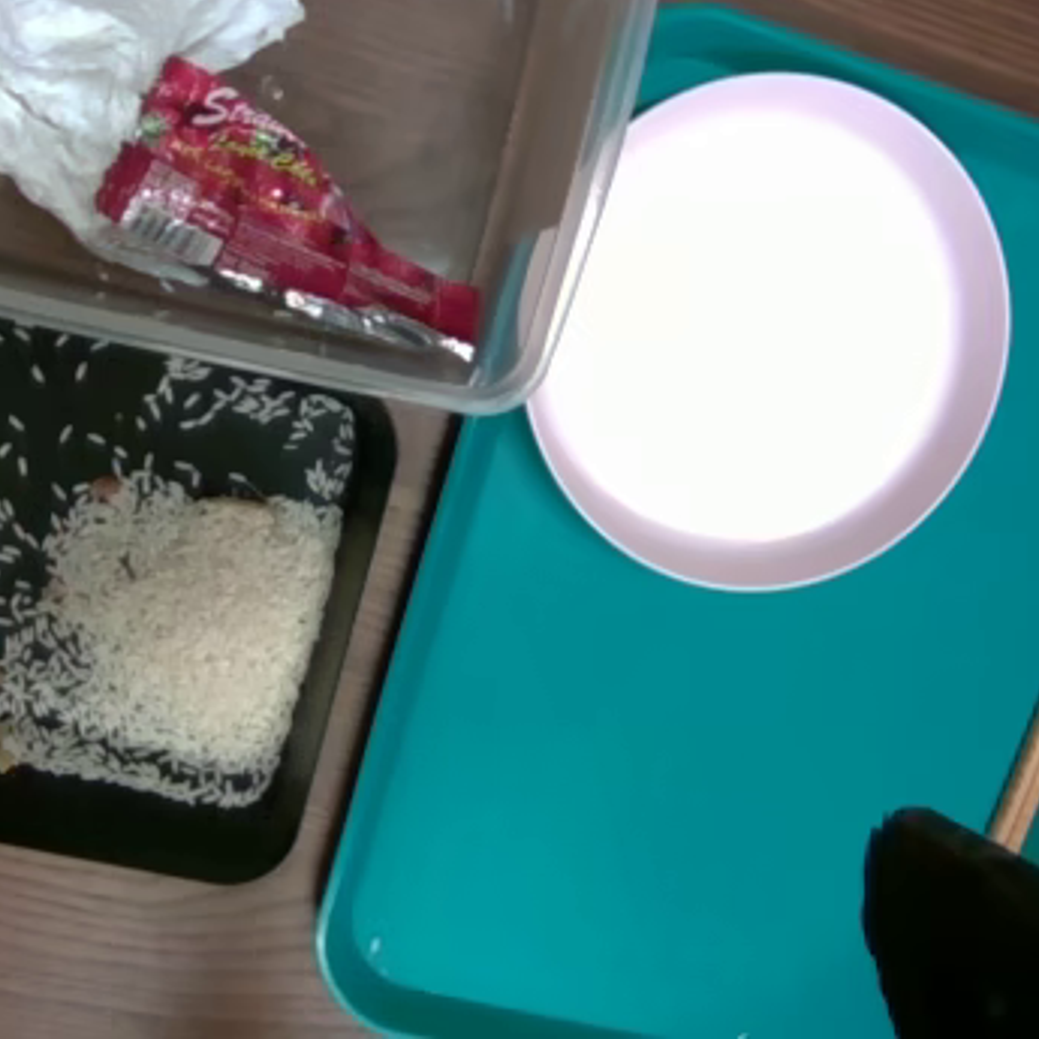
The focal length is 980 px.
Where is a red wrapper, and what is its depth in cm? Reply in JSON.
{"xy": [224, 197], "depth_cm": 32.4}
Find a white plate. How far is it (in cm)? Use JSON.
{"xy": [766, 402], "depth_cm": 37.6}
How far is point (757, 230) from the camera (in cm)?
36.4
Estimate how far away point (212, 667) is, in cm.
37.2
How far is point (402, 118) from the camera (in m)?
0.35
